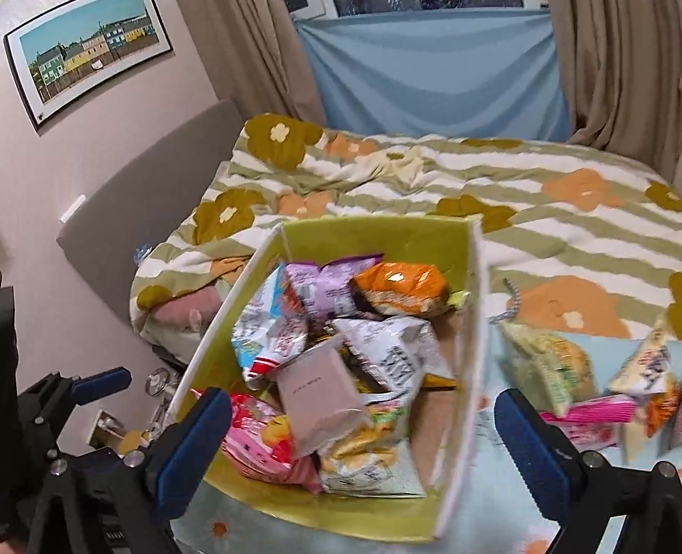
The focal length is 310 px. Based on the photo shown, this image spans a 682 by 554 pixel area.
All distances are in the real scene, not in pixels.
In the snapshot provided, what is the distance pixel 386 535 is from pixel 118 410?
52.46 inches

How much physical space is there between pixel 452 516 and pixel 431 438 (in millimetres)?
88

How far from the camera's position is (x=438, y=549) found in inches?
7.85

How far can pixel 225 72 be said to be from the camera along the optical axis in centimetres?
126.8

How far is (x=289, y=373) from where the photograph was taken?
10.89 inches

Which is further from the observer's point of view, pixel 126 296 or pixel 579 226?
pixel 126 296

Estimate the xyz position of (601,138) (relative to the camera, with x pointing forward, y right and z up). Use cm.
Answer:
(85.5, 105.3, 61.2)

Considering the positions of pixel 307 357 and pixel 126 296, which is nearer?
pixel 307 357

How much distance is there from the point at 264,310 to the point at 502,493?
0.30m

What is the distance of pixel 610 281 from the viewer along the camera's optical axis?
51.9 cm

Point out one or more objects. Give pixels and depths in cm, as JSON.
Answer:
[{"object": "lime-green rectangular cardboard box", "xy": [360, 511], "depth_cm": 20.2}]

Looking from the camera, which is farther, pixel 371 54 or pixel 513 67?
pixel 371 54

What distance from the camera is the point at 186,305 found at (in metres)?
0.80

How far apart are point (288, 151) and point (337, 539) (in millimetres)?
1135

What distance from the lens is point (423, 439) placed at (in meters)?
0.28

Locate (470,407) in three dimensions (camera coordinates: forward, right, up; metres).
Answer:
(0.186, 0.088, -0.088)

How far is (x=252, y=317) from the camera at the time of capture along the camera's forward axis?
0.30 meters

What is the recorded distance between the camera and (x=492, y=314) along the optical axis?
55.8 cm
